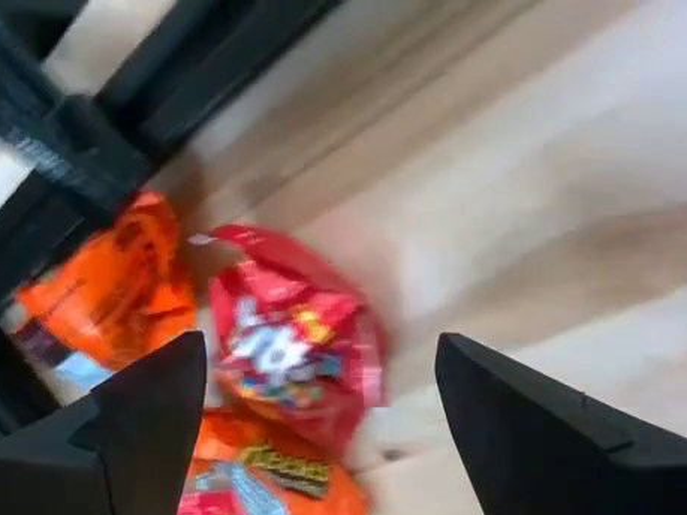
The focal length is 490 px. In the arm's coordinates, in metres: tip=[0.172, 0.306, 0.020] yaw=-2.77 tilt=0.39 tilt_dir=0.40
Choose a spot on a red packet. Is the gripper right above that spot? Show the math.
Red packet: at (295, 345)
Spot straight below the gripper: (332, 351)
Gap right in the image ≈ -0.008 m
Gap up in the image ≈ 0.002 m
Image right, in the arm's axes = (cos(yaw), sin(yaw)) = (cos(-2.77), sin(-2.77)) = (-0.932, -0.363)
Image up, in the arm's axes = (-sin(yaw), cos(yaw)) = (0.363, -0.932)
Move = gap right × image right + gap up × image up = -0.008 × (-0.932, -0.363) + 0.002 × (0.363, -0.932) = (0.008, 0.001) m
Target = tip + move = (0.172, 0.306) + (0.008, 0.001) = (0.180, 0.307) m
Length of the move = √(0.008² + 0.001²) = 0.008 m
Lined up (within 0.02 m)? 0.008 < 0.02, so yes
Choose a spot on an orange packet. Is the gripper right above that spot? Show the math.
Orange packet: at (108, 300)
Spot straight below the gripper: (332, 351)
Gap right in the image ≈ -0.056 m
Gap up in the image ≈ 0.007 m
Image right, in the arm's axes = (cos(yaw), sin(yaw)) = (cos(-2.77), sin(-2.77)) = (-0.932, -0.363)
Image up, in the arm's axes = (-sin(yaw), cos(yaw)) = (0.363, -0.932)
Move = gap right × image right + gap up × image up = -0.056 × (-0.932, -0.363) + 0.007 × (0.363, -0.932) = (0.055, 0.014) m
Target = tip + move = (0.172, 0.306) + (0.055, 0.014) = (0.227, 0.320) m
Length of the move = √(0.055² + 0.014²) = 0.057 m
Lined up (within 0.02 m)? 0.057 ≥ 0.02, so no
